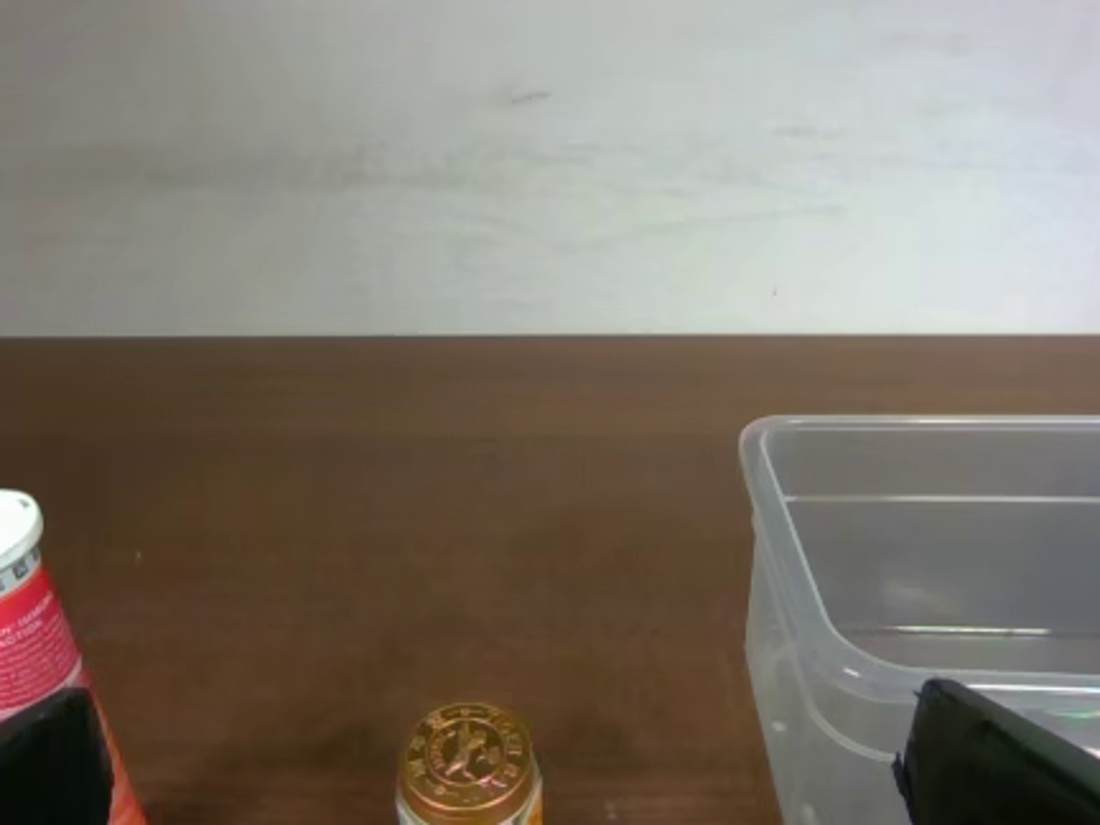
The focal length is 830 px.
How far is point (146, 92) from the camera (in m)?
0.58
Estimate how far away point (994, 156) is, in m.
0.56
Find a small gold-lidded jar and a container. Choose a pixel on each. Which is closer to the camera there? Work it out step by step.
Small gold-lidded jar: at (469, 775), depth: about 23.7 cm
Container: at (1063, 561), depth: about 31.5 cm
Comparison: 23.7 < 31.5
Closer: small gold-lidded jar
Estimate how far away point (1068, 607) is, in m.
0.33
